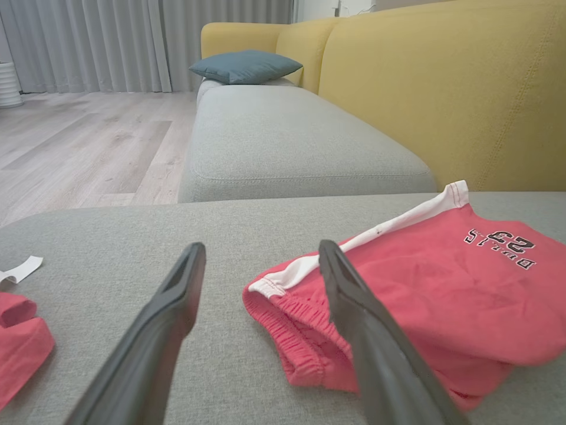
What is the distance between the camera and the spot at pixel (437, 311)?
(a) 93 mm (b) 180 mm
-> (b) 180 mm
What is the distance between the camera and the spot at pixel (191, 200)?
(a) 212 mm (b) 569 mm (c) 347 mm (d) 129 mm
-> (b) 569 mm
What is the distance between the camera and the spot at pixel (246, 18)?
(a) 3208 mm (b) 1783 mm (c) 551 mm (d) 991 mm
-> (a) 3208 mm
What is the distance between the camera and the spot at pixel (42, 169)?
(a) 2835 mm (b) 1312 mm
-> (b) 1312 mm
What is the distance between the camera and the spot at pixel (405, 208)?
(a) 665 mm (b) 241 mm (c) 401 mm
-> (c) 401 mm
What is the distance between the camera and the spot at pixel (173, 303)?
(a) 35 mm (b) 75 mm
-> (b) 75 mm
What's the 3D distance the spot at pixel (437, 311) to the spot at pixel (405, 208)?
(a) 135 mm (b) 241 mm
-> (b) 241 mm
